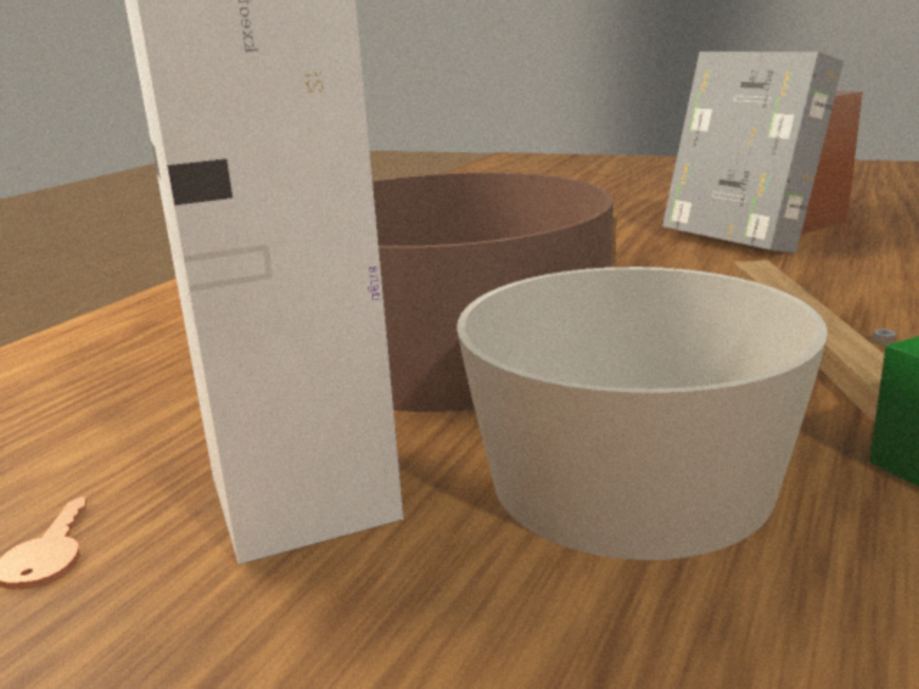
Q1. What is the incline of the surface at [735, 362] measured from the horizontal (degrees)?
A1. 80°.

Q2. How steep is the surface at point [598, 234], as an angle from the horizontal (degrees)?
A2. 89°.

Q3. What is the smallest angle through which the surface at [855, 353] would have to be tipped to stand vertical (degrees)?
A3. 90°.

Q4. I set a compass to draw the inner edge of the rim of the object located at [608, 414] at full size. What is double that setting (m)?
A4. 0.121 m.

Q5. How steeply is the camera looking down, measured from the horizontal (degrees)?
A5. 21°.

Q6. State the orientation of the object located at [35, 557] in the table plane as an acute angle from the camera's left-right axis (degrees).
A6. 88°.

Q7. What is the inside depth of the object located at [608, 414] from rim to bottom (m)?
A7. 0.061 m.

